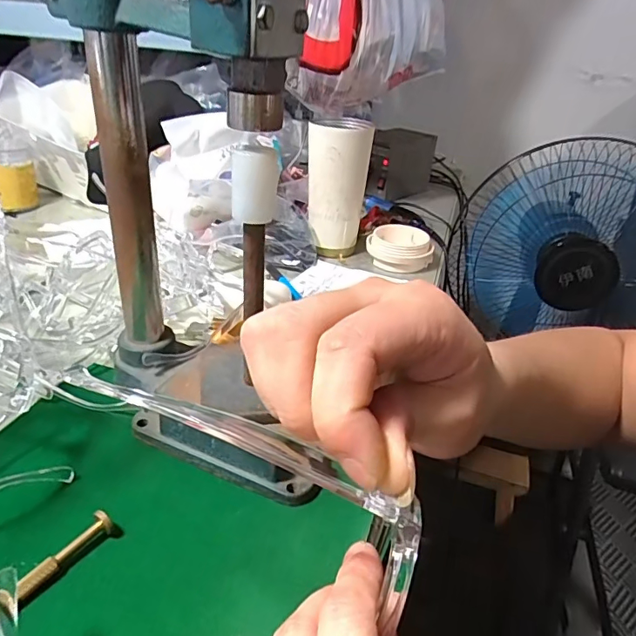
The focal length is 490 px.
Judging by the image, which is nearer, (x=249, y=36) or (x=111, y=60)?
(x=249, y=36)

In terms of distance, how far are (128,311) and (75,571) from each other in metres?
0.177

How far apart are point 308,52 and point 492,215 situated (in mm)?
338

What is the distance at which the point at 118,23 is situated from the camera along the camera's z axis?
0.872 ft

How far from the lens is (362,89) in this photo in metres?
0.673

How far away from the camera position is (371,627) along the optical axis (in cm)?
14.0

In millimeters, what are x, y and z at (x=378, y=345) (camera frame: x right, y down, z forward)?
(18, 8, 142)

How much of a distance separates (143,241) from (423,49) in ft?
1.728

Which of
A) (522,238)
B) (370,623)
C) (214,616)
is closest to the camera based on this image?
(370,623)

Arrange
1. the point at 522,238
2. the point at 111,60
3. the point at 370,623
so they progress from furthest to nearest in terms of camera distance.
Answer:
the point at 522,238 > the point at 111,60 > the point at 370,623

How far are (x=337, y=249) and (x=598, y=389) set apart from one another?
40.4cm

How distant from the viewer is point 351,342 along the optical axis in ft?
0.460

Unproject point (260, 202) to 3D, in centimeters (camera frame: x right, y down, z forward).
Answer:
(-3.3, -6.6, 28.2)

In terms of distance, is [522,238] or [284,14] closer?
[284,14]

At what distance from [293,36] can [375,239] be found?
0.401 metres

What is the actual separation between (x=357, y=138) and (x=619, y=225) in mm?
394

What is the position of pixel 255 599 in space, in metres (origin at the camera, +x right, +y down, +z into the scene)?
(-0.034, 0.153, 0.266)

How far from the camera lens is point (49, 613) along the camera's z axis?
254 millimetres

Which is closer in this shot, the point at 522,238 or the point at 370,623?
the point at 370,623

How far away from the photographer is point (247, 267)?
310mm

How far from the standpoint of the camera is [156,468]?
0.340 metres

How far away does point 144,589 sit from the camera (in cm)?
27.0

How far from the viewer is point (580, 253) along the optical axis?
0.644 meters
